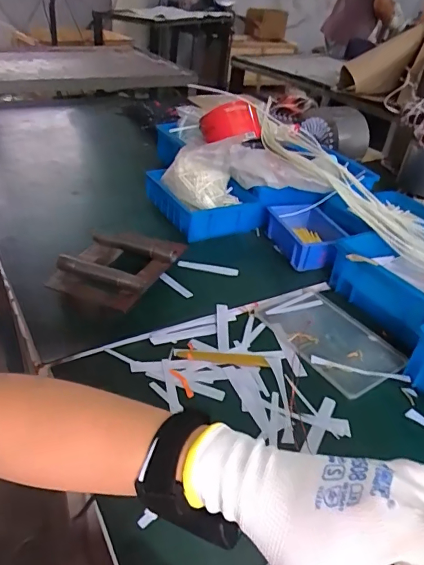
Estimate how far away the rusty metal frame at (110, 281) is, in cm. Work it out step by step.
Opposite edges: (46, 285), (186, 246)
True size ≈ 21.8 cm
Apparent size = √((186 - 46)² + (285 - 246)²) = 145 px
Focal length ≈ 450 px
Distance = focal length · true size / apparent size = 450 · 21.8 / 145 = 67.7 cm
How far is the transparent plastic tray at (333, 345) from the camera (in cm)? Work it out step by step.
Opposite edges: (277, 296), (382, 383)
True size ≈ 18.7 cm
Apparent size = √((382 - 277)² + (383 - 296)²) = 136 px
Distance = focal length · true size / apparent size = 450 · 18.7 / 136 = 61.9 cm
